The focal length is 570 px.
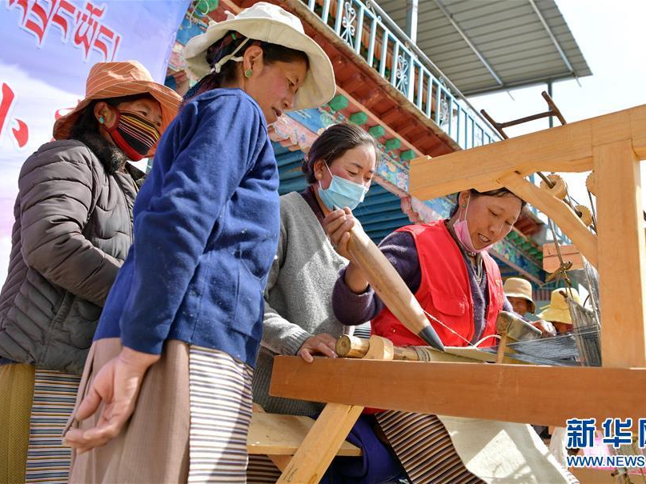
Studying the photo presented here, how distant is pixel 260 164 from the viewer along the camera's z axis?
4.11 feet

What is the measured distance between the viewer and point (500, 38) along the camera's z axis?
30.3 feet

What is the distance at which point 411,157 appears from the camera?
246 inches

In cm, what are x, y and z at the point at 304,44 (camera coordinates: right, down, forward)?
(-5, -50, 144)

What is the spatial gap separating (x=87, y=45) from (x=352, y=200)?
6.64ft

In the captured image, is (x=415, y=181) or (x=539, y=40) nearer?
(x=415, y=181)

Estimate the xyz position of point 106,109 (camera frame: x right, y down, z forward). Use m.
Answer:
(-0.67, -0.41, 1.75)

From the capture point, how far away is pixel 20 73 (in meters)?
2.80

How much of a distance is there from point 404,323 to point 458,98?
6635 millimetres

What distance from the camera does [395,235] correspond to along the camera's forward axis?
1998mm

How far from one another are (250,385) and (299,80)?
0.79m

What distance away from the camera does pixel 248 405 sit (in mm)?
1163

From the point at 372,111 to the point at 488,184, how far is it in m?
4.38

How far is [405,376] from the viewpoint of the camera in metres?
1.21

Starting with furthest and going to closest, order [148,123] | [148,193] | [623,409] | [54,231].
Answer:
[148,123]
[54,231]
[148,193]
[623,409]

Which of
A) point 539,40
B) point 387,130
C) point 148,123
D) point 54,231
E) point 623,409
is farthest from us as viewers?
point 539,40

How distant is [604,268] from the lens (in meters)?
1.08

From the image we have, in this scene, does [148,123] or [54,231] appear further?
[148,123]

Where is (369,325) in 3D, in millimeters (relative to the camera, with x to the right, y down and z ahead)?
(165, 296, 2013)

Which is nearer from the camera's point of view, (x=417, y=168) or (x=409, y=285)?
(x=417, y=168)

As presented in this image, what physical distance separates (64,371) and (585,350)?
130 centimetres

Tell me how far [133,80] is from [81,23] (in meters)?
1.65

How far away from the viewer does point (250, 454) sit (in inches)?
65.7
